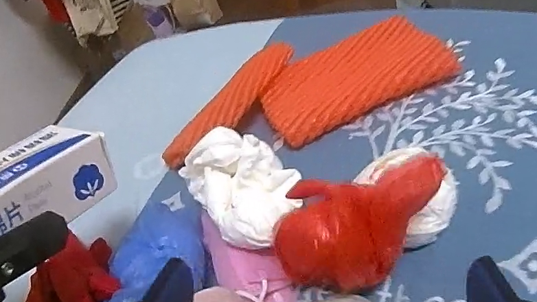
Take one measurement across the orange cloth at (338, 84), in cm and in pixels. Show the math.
True size ≈ 14.8 cm
Edge pixels: (267, 117), (439, 39)
Apparent size = √((439 − 267)² + (117 − 39)²) = 189 px
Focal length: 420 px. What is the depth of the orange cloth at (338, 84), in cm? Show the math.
Depth = focal length × true size ÷ apparent size = 420 × 14.8 ÷ 189 = 32.9 cm
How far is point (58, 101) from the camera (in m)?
1.422
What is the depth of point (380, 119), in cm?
29.6
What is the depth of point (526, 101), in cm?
27.3
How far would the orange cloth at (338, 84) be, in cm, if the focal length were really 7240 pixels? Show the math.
Depth = focal length × true size ÷ apparent size = 7240 × 14.8 ÷ 189 = 566.9 cm
